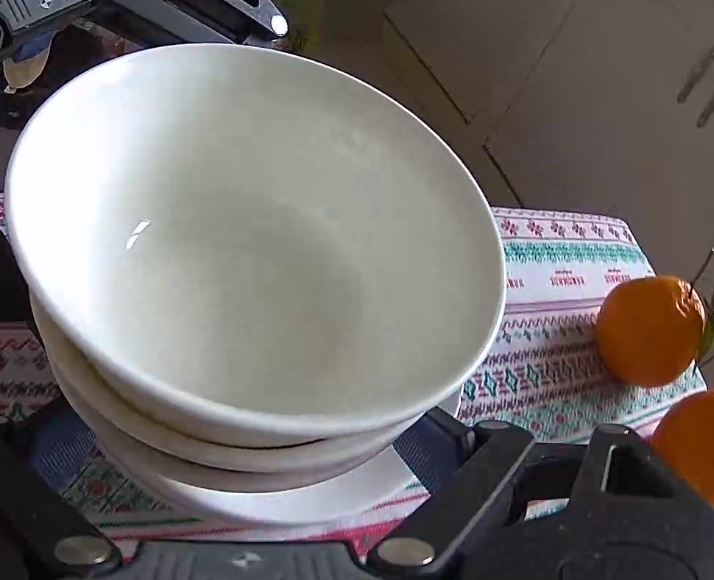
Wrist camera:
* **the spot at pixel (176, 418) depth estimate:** 0.080 meters
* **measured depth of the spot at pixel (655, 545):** 0.056 meters
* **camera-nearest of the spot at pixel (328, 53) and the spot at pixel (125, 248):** the spot at pixel (125, 248)
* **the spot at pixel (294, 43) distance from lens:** 1.163 meters
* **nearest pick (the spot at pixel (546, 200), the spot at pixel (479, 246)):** the spot at pixel (479, 246)
